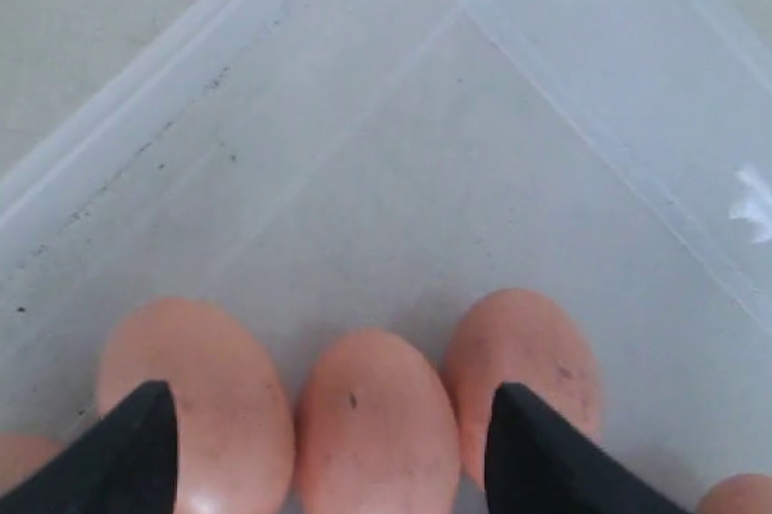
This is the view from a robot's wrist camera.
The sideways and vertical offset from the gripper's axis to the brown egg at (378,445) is 1.0 centimeters right and 2.9 centimeters down.
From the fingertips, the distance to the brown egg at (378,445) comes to 4.6 centimeters.
